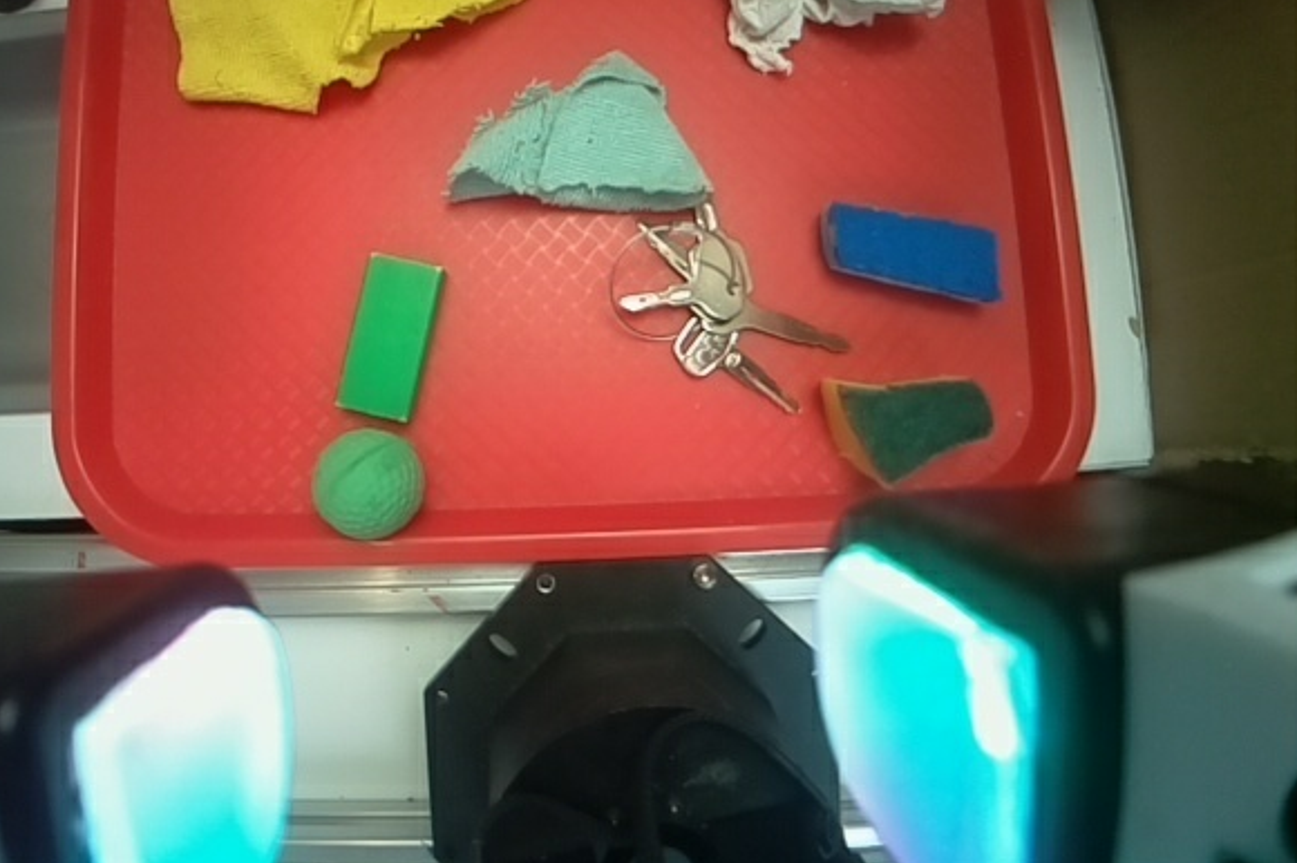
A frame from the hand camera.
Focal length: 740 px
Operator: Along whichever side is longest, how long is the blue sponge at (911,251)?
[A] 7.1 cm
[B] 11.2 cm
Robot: A
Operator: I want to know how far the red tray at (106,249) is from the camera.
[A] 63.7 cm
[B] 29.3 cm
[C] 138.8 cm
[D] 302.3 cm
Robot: B
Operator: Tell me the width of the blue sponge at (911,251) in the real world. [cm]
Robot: 2.9 cm.
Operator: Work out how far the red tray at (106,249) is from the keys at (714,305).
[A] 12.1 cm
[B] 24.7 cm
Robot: B
